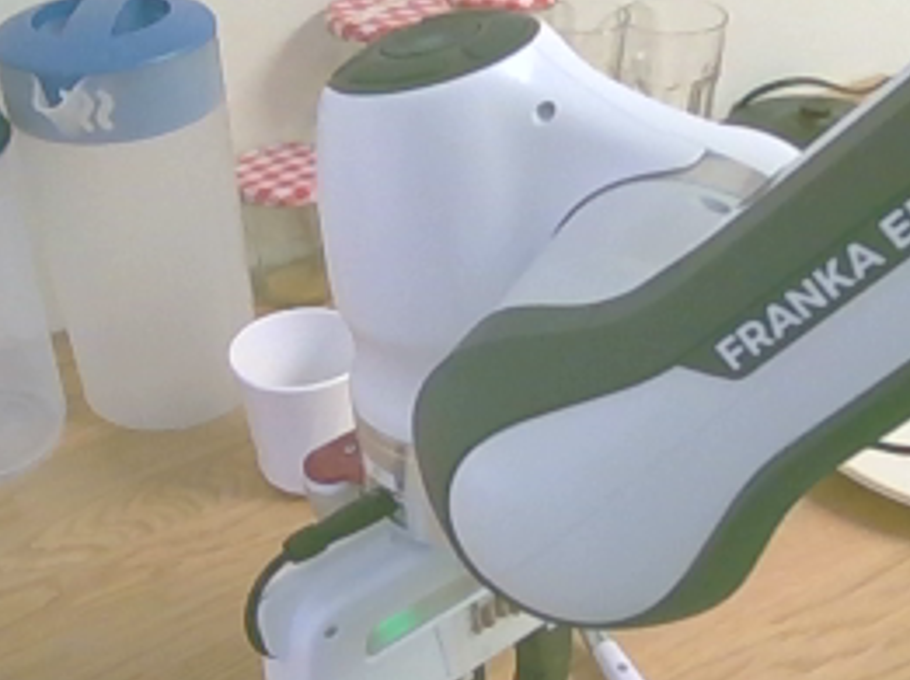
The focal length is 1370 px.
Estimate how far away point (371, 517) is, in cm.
49.4
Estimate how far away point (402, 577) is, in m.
0.499
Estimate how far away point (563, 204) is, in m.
0.424
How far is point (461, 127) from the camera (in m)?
0.403
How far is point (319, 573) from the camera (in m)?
0.491
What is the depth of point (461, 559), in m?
0.514
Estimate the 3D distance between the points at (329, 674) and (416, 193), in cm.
18.4
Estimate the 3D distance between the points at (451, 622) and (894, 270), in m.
0.279
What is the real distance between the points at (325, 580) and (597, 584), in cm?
16.6
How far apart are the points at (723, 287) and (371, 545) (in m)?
0.229
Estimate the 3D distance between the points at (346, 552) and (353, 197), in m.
0.137
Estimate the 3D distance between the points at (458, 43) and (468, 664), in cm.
24.8
